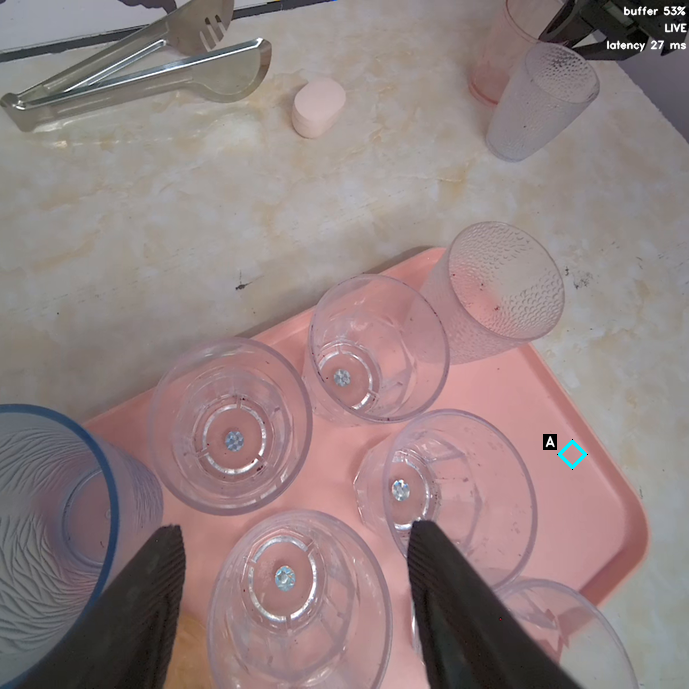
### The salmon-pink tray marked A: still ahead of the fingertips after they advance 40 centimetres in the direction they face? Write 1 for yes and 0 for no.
0

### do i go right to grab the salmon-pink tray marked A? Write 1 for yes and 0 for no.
1

